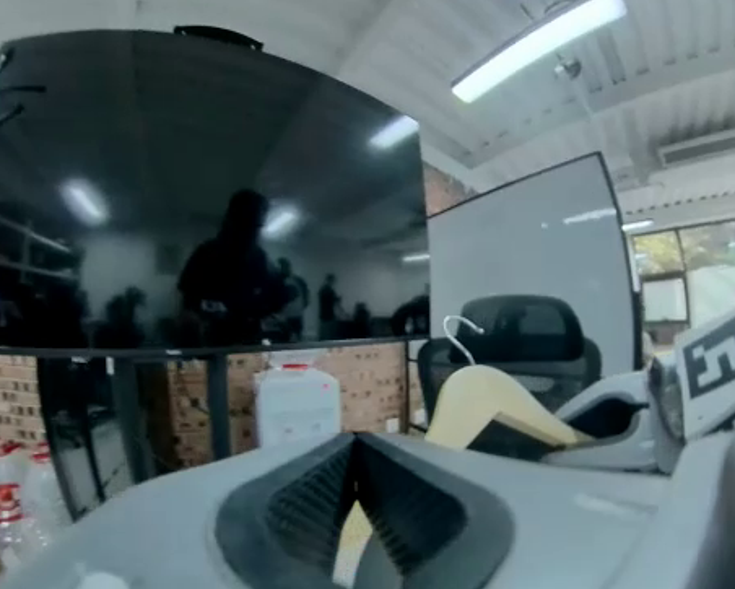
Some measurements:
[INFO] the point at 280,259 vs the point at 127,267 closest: the point at 127,267
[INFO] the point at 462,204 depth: 124.8 cm
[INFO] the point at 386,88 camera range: 157.6 cm
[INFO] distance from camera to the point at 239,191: 40.2 cm
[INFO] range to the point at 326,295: 50.0 cm
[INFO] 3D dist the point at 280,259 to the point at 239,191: 15.1 cm
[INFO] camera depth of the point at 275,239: 44.2 cm
